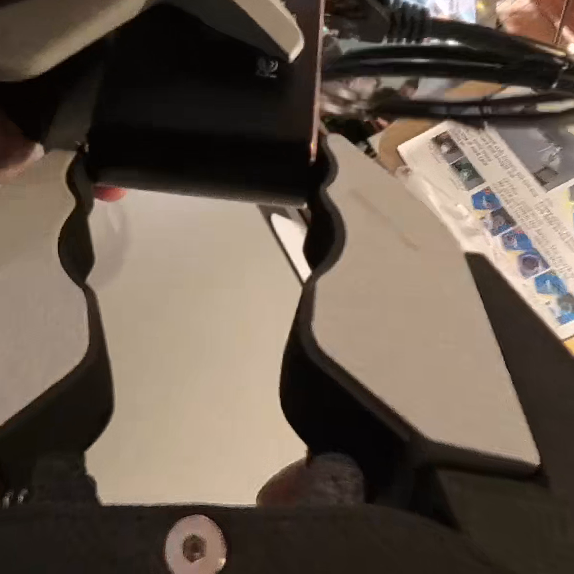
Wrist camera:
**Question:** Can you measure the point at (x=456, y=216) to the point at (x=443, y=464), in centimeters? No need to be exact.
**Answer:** 66 centimeters

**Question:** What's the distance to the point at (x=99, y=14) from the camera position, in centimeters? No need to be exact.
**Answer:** 10 centimeters

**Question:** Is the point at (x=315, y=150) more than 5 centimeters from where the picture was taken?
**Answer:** yep

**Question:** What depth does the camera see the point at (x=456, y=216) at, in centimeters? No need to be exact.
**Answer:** 69 centimeters

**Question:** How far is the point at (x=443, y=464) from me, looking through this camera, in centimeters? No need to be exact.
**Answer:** 7 centimeters

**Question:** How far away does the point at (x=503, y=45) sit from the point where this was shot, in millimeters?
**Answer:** 149 millimeters

